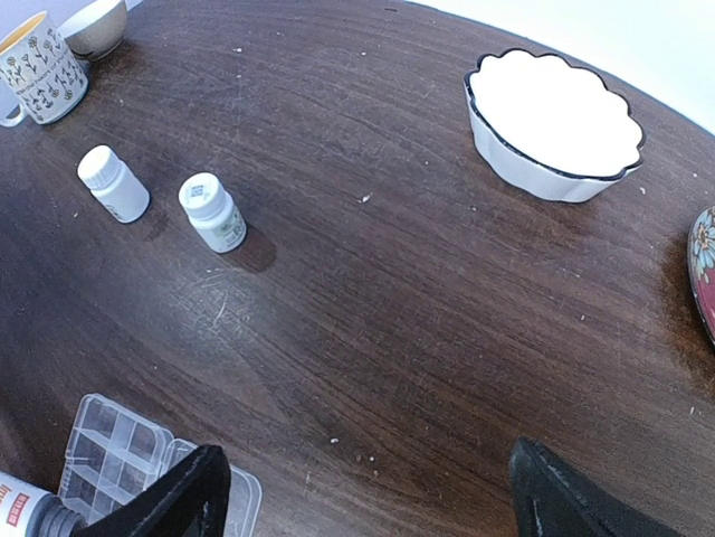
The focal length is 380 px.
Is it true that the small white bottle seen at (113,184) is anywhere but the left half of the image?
No.
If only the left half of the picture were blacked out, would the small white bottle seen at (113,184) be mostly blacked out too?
Yes.
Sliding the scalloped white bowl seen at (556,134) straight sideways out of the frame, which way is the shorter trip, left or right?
Right.
